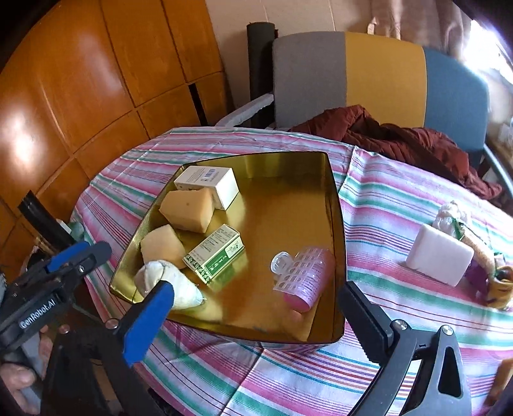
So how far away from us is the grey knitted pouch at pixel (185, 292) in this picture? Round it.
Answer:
roughly 19 cm
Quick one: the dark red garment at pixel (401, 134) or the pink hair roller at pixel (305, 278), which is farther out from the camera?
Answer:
the dark red garment
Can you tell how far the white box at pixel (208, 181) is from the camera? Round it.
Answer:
roughly 30 cm
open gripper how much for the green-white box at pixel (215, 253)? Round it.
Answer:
roughly 4 cm
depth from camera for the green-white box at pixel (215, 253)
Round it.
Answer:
roughly 22 cm
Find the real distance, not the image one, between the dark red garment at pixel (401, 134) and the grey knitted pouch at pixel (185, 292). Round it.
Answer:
roughly 59 cm
